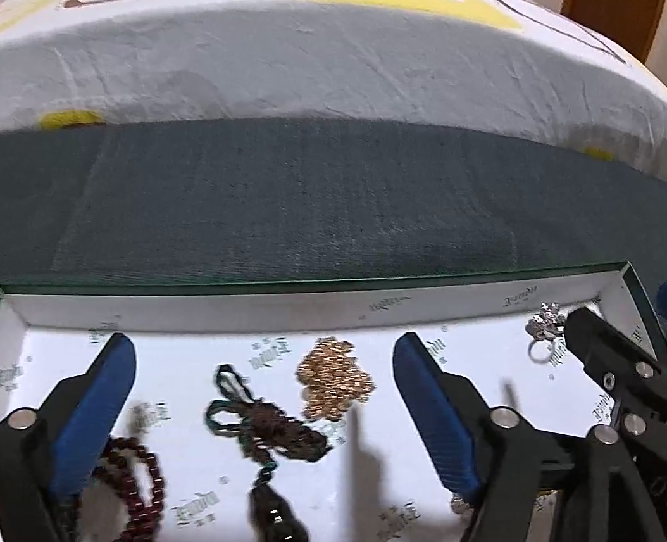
1. Who is nearer to the camera, the point at column 76, row 150 or the point at column 112, row 240?
the point at column 112, row 240
2. Estimate the depth separation of the point at column 476, row 218 relative to the point at column 416, row 283. [meters] No need to be exact.
0.09 m
3. Judging from the image, how far is the point at column 157, row 78 from the point at column 112, row 240 (meters)? No need to be exact.
0.17 m
4. What's the camera's distance to the point at column 280, row 178 (meters)? No need to be exact.
0.26 m
5. Compute the depth of the point at column 31, row 125 in camera coordinates. [meters] No need to be exact.
0.28 m
